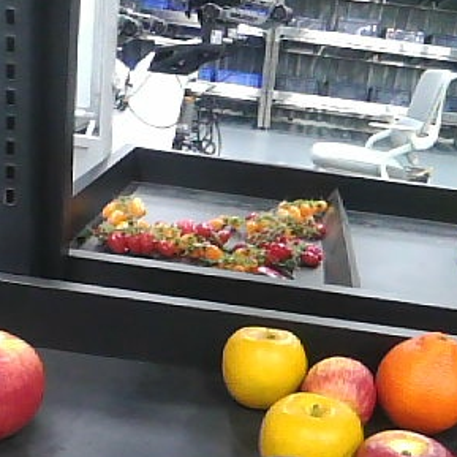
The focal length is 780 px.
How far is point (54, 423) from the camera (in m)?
0.699
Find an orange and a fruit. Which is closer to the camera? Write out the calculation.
Orange: pixel (427, 373), depth ~ 72.4 cm
Fruit: pixel (315, 429), depth ~ 61.5 cm
Comparison: 61.5 < 72.4
Answer: fruit
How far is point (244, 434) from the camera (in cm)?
72.0
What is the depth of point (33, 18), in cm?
75.4
